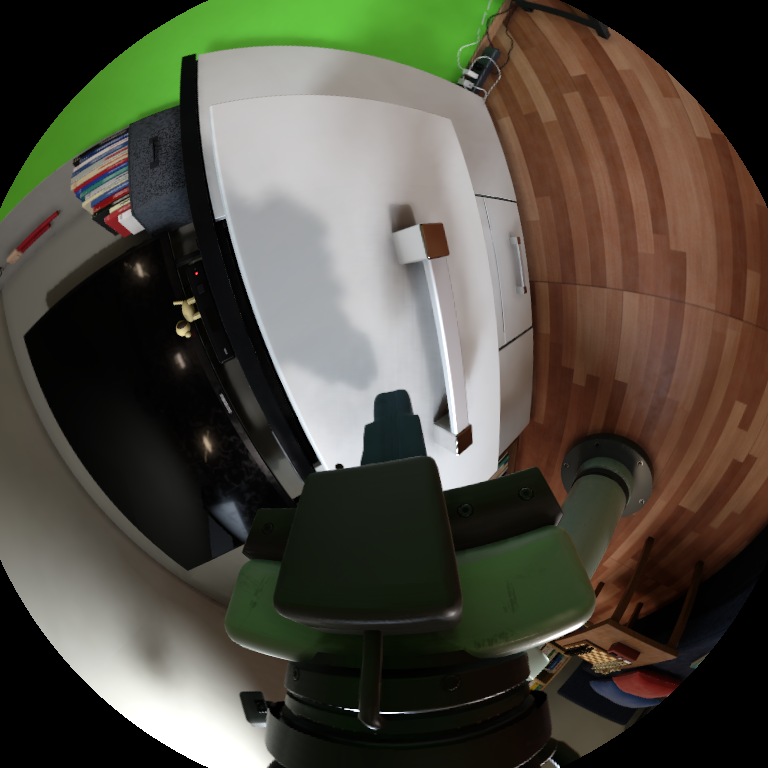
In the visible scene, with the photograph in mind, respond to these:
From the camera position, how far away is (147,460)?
1.524ft

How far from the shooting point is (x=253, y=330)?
0.36 m

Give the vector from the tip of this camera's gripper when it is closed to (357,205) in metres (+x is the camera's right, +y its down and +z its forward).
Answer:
(-0.024, -0.132, -0.021)

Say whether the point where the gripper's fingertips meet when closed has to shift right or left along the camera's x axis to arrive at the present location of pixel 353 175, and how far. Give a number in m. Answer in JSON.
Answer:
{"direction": "left", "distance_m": 0.027}

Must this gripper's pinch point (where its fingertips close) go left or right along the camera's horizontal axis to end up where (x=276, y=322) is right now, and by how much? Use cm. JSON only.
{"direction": "left", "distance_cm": 6.8}

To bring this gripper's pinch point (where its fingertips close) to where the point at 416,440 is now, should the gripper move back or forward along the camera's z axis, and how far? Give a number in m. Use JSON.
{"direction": "back", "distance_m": 0.051}

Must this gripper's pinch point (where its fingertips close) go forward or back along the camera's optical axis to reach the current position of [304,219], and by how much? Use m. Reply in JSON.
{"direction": "back", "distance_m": 0.035}

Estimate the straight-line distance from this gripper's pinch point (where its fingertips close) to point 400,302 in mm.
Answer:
77

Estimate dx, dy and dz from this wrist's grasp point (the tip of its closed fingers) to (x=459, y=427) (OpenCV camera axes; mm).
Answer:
(56, 20, 48)

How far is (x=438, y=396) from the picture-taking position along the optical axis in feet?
0.73

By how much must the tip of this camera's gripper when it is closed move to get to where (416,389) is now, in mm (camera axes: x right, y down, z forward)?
(19, -12, 48)

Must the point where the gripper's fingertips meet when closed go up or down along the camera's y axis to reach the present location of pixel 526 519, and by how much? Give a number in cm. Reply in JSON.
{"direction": "down", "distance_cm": 1.8}

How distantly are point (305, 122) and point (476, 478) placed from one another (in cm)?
41.0

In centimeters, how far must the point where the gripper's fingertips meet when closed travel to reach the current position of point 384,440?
4.8

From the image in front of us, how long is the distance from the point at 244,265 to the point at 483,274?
8.13 inches

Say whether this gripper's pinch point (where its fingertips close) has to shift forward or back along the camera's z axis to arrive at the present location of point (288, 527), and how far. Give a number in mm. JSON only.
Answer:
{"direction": "back", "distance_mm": 91}

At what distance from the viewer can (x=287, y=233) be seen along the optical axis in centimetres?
12.0

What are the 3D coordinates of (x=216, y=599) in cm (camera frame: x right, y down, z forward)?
(-94.4, 121.5, 83.7)

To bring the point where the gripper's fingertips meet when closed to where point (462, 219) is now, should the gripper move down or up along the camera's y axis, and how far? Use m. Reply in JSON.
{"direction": "up", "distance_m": 0.163}

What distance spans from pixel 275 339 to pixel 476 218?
21.0cm
